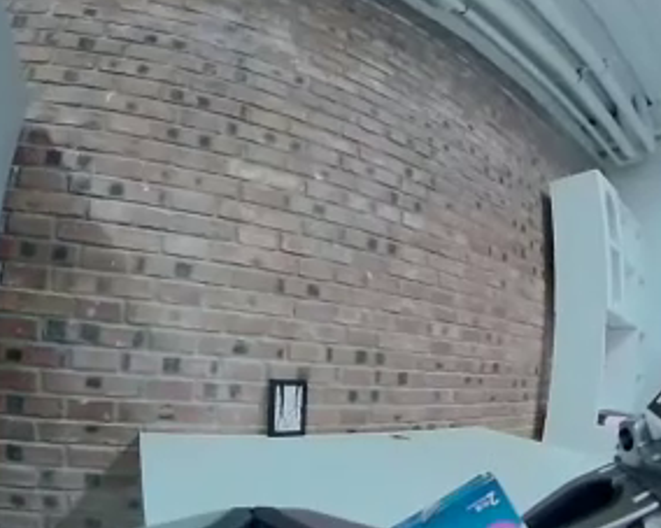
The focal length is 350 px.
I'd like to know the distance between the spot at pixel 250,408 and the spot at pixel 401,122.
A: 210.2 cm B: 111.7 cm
B
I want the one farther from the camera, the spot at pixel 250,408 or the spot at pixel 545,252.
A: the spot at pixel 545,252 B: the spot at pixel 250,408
A
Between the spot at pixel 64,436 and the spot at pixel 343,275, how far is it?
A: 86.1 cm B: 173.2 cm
A
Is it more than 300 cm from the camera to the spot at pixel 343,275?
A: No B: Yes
A
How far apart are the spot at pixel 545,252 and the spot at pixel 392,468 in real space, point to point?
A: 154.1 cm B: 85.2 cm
A
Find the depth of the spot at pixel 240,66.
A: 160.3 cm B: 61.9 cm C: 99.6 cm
C
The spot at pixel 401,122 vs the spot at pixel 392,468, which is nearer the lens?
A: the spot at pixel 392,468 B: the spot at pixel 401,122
A
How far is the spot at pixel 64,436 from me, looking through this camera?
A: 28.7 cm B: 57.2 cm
B
